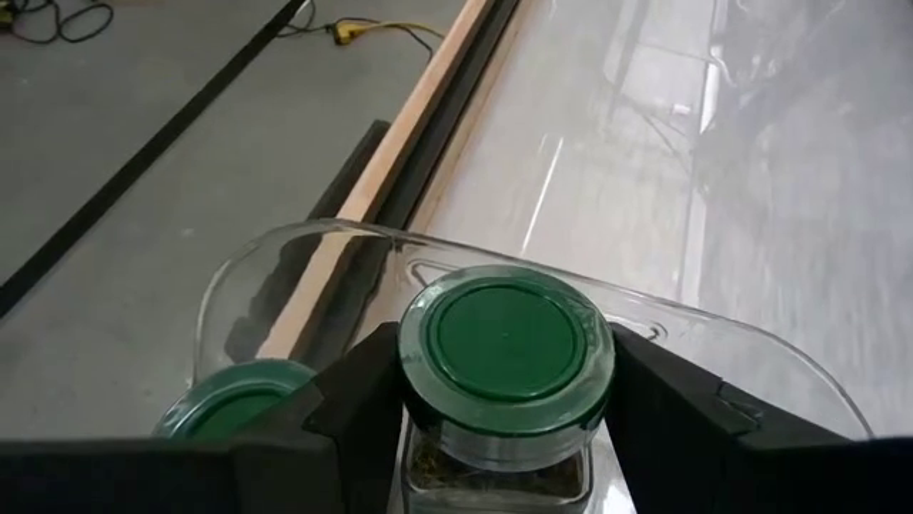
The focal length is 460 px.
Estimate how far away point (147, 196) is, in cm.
128.8
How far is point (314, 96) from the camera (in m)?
1.505
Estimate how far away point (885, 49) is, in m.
0.362
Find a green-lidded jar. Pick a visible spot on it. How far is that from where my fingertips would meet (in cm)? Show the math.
Where the fingertips would meet: pixel (503, 342), depth ≈ 11.0 cm
Green-lidded jar: pixel (505, 336), depth ≈ 9.0 cm
Ahead = object depth − fingertip depth = 9.0 − 11.0 = -2.0 cm
Right of the fingertips ≈ -0.1 cm
Down from the fingertips ≈ -0.5 cm
Distance = √(ahead² + right² + down²) = √((-2.0)² + (-0.1)² + (-0.5)²) = 2.1 cm
